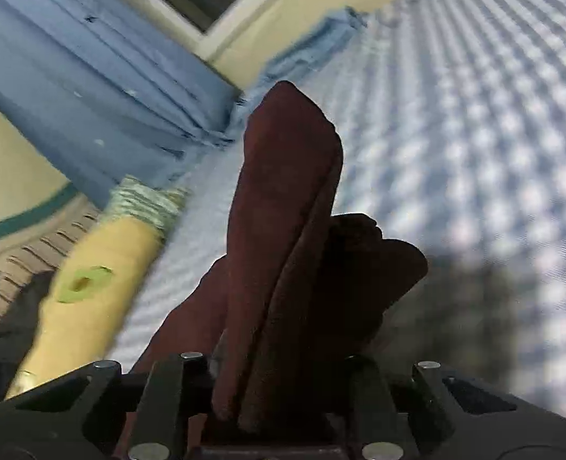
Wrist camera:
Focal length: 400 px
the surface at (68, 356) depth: 28.8 in.
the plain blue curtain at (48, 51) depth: 48.0 in.
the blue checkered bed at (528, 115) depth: 11.6 in.
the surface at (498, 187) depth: 11.0 in.
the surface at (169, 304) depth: 27.2 in.
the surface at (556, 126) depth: 10.3 in.
